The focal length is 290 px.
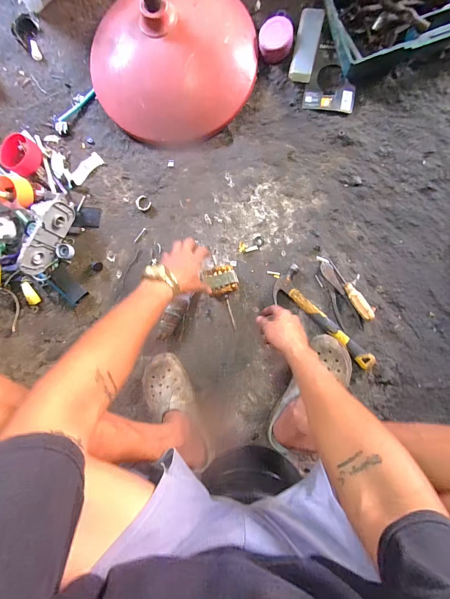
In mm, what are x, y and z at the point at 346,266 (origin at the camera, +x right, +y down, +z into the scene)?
(285, -78, 688)

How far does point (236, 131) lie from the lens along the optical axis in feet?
2.324

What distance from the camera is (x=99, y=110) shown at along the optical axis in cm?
73.6

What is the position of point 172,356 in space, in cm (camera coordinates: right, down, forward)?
(-12.5, 13.6, 70.4)

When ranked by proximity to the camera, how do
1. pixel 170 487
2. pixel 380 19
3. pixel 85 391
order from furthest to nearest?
pixel 380 19 → pixel 170 487 → pixel 85 391

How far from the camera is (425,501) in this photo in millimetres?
276

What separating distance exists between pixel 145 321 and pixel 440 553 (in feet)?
1.233

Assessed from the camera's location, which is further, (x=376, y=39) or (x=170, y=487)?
(x=376, y=39)

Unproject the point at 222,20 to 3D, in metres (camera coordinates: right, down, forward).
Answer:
(-0.005, -0.598, 0.628)

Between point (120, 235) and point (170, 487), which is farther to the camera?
point (120, 235)

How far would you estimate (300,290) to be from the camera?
699 mm

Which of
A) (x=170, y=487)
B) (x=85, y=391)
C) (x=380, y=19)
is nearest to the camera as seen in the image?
(x=85, y=391)

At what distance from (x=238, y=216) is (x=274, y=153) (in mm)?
171

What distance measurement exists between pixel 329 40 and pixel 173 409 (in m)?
0.895

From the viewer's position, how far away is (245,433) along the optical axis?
2.296 feet

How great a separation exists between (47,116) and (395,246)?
2.983 ft

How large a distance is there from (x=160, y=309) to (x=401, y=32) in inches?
29.69

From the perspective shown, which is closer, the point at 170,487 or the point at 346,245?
the point at 170,487

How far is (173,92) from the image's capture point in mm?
662

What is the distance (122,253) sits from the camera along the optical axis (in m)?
0.740

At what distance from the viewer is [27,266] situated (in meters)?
0.680

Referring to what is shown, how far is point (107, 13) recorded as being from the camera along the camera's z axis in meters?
0.692

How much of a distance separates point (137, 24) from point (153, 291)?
618 millimetres
